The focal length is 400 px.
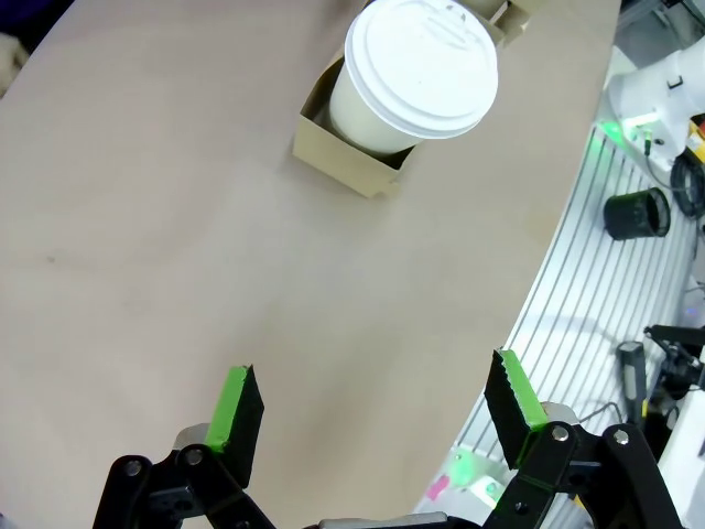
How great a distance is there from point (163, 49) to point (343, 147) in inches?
9.35

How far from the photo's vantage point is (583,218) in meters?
0.589

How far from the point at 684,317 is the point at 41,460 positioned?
3.676 ft

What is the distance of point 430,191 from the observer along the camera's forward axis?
0.381 meters

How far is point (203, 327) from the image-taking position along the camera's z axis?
1.107 ft

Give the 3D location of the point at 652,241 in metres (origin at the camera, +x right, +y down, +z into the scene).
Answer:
(0.596, -0.056, 0.634)

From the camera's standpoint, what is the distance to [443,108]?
183 millimetres

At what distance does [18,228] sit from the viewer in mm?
299

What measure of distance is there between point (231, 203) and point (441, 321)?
22.7cm

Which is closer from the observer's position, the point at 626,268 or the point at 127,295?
the point at 127,295

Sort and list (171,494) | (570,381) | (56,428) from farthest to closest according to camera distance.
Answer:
(570,381) → (56,428) → (171,494)

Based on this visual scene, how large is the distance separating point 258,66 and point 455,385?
1.226 ft

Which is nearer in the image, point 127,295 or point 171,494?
point 171,494

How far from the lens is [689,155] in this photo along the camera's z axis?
2.026ft

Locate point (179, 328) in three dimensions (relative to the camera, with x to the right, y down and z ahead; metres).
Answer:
(-0.155, 0.053, 0.333)

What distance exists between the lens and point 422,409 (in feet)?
1.238

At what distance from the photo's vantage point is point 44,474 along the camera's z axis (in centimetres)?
29.5

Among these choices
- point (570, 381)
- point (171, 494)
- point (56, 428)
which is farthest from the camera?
point (570, 381)

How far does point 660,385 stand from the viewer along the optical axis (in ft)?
2.064

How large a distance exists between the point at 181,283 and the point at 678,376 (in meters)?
0.876

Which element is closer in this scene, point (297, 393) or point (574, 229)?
point (297, 393)

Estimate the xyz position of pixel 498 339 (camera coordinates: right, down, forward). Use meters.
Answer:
(0.153, 0.073, 0.395)

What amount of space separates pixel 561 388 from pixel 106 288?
648mm
